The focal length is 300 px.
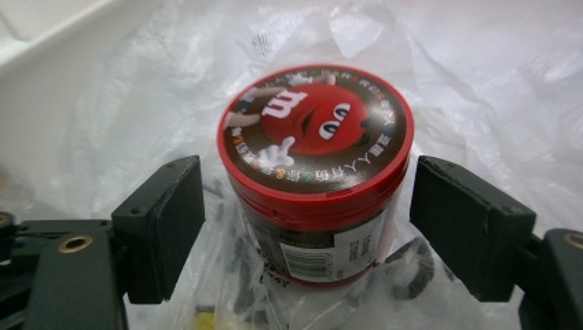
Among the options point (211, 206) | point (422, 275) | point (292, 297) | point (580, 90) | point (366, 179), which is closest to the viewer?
point (366, 179)

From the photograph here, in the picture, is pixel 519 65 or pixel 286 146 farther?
pixel 519 65

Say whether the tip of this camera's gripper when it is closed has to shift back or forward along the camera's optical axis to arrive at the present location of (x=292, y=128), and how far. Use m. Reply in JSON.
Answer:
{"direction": "back", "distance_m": 0.033}

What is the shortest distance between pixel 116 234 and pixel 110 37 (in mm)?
172

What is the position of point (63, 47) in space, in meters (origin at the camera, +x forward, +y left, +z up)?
(0.161, 0.123, 0.064)

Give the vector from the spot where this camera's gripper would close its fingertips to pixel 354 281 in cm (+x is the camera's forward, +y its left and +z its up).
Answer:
(0.0, -1.5, -3.8)

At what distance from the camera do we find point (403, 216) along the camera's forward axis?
0.463ft

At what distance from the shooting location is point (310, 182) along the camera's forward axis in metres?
0.07

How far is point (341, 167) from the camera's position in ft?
0.24

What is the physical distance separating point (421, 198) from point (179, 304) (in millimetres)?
113

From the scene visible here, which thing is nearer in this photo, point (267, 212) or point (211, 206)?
point (267, 212)

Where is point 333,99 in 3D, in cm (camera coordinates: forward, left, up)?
(8.4, -1.2, 1.8)

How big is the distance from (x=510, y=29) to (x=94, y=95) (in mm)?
322

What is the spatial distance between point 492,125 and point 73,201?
25.9 cm

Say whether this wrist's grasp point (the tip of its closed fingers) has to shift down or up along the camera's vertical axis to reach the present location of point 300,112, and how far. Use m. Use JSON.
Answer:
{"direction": "up", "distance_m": 0.021}

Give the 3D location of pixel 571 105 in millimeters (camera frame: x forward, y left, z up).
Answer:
(188, -178, 38)

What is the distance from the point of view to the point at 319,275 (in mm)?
98

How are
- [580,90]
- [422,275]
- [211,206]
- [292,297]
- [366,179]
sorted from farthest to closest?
[580,90], [211,206], [422,275], [292,297], [366,179]

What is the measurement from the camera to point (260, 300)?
0.376ft

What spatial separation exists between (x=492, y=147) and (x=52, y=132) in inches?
10.13

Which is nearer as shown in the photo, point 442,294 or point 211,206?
point 442,294

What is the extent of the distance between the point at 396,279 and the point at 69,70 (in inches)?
8.06

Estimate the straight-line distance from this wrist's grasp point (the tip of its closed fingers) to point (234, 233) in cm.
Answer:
5.8

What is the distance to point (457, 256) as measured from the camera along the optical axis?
7.8 cm

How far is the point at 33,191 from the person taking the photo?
0.558 ft

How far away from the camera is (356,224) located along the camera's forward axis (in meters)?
0.08

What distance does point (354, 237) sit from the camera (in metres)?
0.09
